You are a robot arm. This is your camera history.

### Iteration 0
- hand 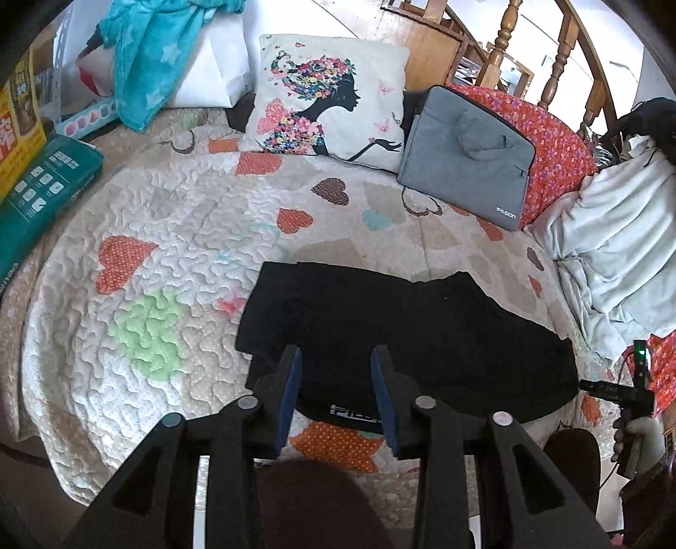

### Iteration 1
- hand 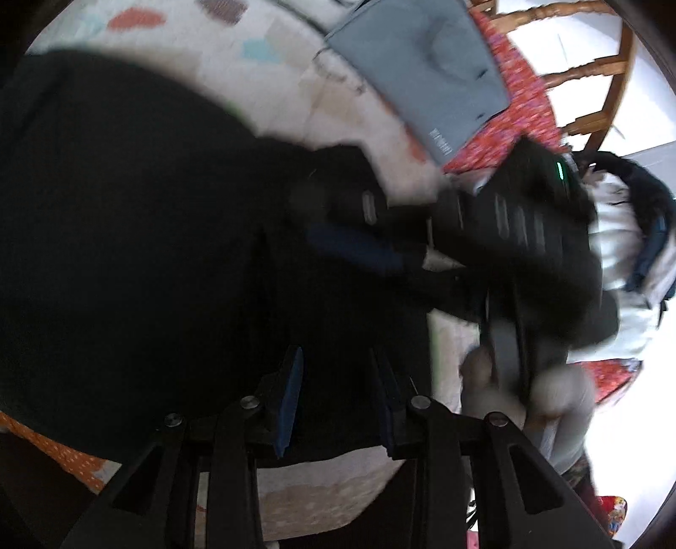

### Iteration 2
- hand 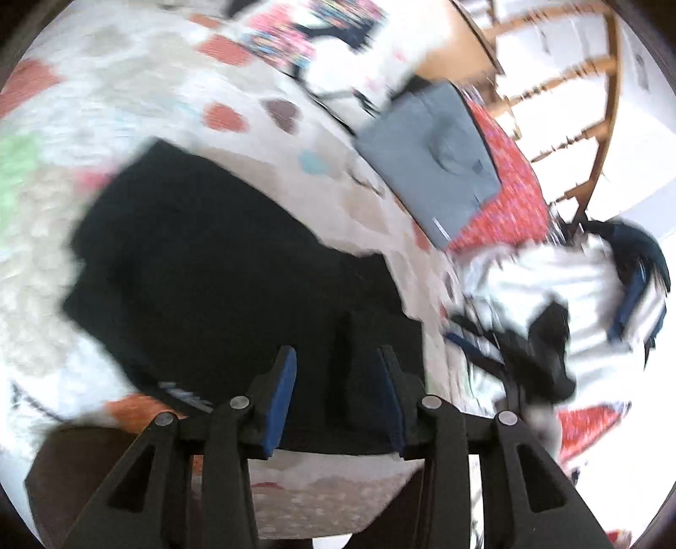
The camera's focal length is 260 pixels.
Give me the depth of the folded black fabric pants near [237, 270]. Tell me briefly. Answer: About 16.2 cm from the camera.
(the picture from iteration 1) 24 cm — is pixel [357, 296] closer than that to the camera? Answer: Yes
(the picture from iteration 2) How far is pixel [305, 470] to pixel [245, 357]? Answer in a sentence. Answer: The distance is about 9.8 cm.
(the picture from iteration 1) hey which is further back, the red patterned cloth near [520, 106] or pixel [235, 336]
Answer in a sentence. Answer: The red patterned cloth near [520, 106] is the farther one.
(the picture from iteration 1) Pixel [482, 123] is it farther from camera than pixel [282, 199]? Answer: Yes
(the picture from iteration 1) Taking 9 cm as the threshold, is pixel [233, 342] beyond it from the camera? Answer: Yes
